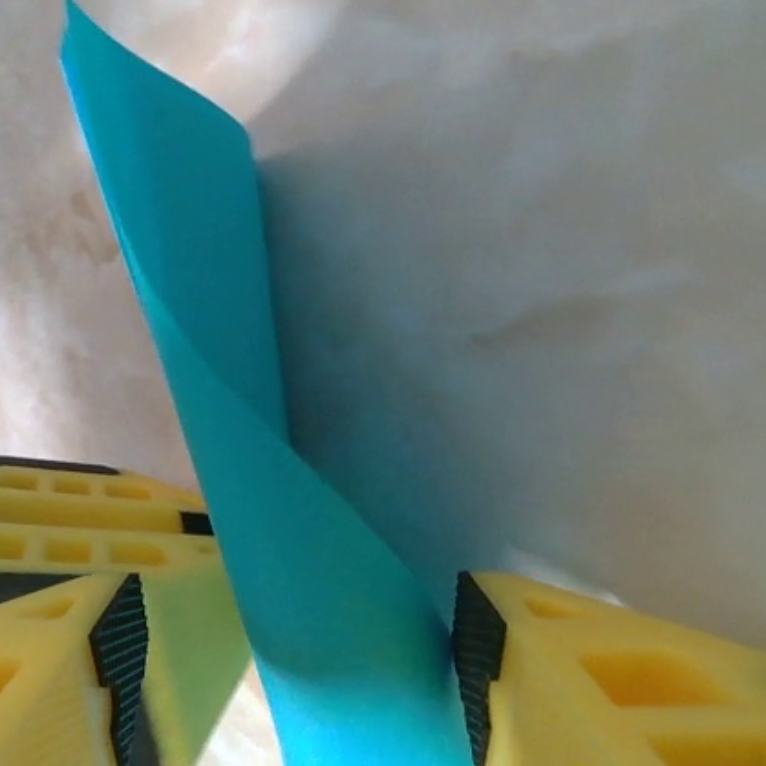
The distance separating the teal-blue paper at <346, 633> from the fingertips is 7mm.
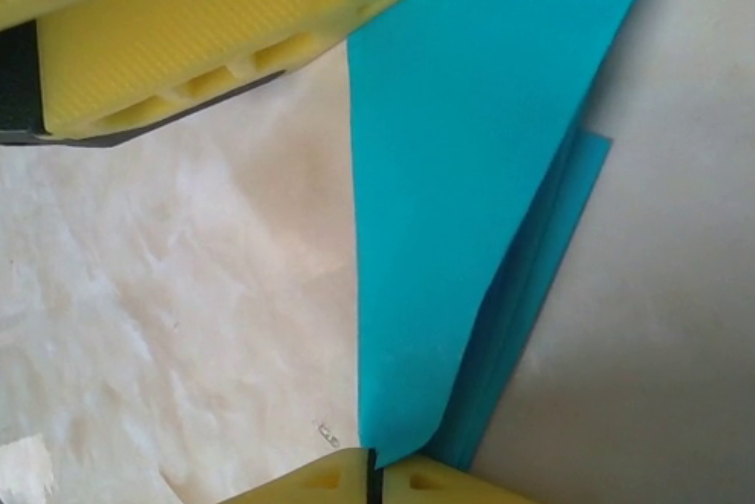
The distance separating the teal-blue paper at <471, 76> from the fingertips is 62mm.
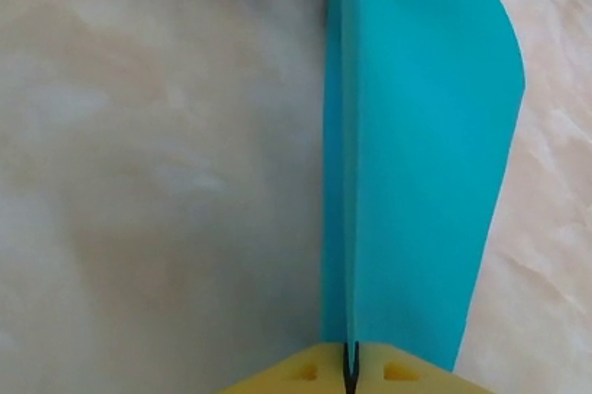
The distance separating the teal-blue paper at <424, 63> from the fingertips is 101mm.
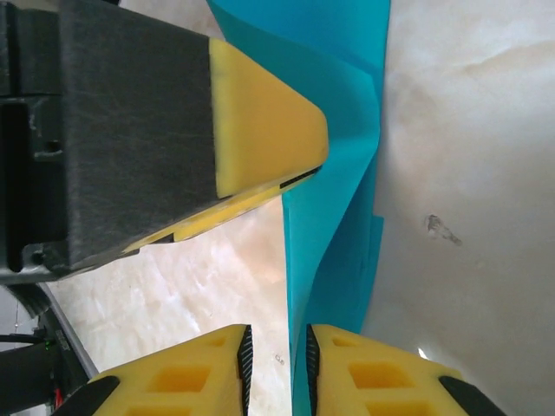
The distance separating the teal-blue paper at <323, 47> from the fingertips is 104mm.
